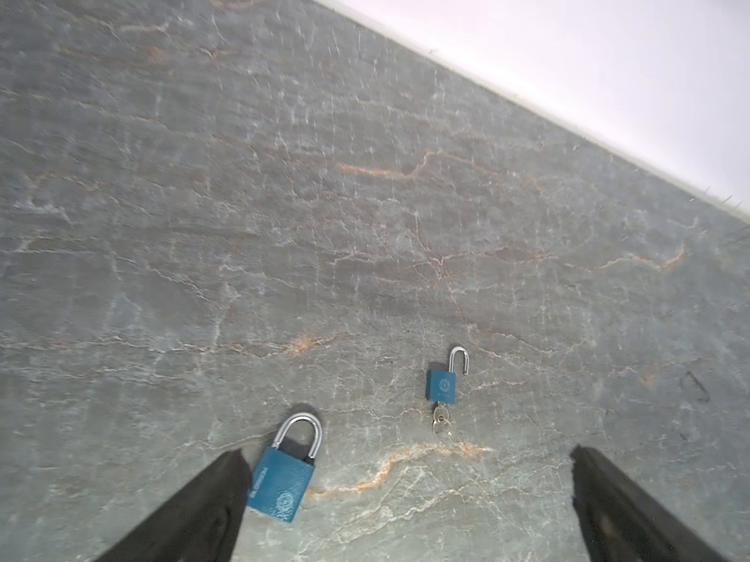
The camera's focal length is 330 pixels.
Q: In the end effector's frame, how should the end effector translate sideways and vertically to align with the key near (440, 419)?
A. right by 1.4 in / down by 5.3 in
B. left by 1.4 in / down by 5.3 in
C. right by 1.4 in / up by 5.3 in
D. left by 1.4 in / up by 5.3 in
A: A
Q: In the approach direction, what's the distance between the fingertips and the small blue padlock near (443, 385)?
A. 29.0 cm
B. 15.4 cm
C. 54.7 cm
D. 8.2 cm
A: B
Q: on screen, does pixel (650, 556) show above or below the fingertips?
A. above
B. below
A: B
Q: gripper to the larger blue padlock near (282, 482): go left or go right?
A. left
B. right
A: A
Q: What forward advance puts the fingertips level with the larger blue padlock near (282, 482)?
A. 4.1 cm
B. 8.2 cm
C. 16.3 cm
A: B
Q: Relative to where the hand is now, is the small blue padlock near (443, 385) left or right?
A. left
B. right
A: B
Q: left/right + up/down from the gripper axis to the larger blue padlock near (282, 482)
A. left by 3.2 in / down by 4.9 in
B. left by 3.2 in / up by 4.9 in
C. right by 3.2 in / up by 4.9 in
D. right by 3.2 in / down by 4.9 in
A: A
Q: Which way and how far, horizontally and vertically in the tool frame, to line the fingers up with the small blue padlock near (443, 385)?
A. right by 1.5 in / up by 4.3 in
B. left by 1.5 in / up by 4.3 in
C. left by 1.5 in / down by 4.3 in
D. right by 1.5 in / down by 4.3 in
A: D
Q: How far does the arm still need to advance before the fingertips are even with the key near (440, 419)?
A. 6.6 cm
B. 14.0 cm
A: B
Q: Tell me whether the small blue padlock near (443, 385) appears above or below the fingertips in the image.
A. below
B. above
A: B
